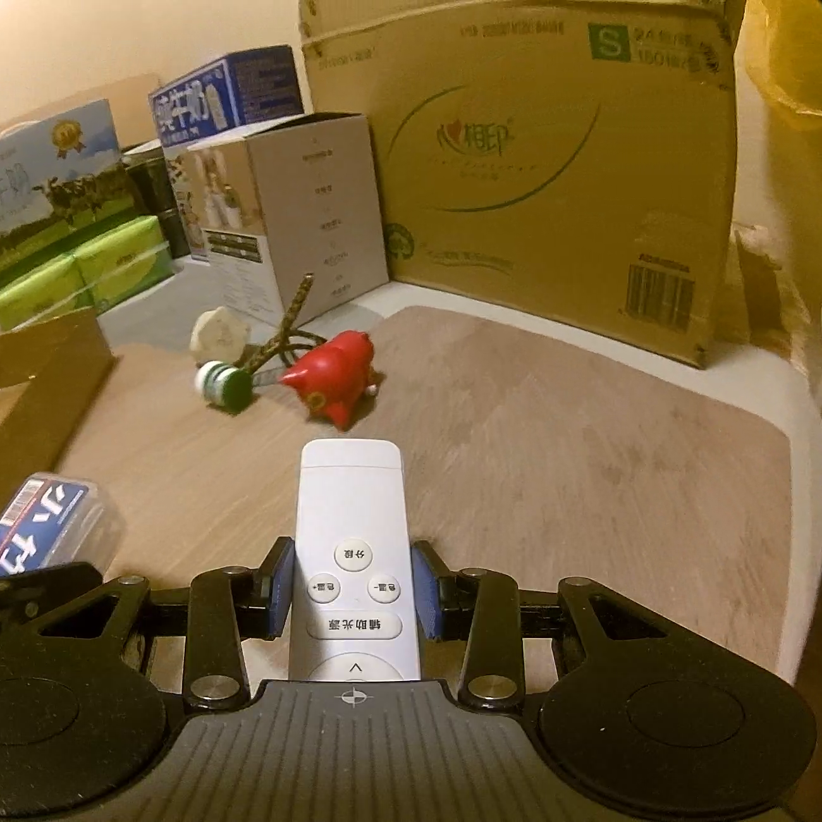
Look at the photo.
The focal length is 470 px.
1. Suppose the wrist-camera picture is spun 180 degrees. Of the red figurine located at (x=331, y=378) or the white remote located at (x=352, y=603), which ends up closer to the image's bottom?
The red figurine.
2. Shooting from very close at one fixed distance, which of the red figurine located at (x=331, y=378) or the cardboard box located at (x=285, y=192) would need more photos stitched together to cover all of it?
The cardboard box.
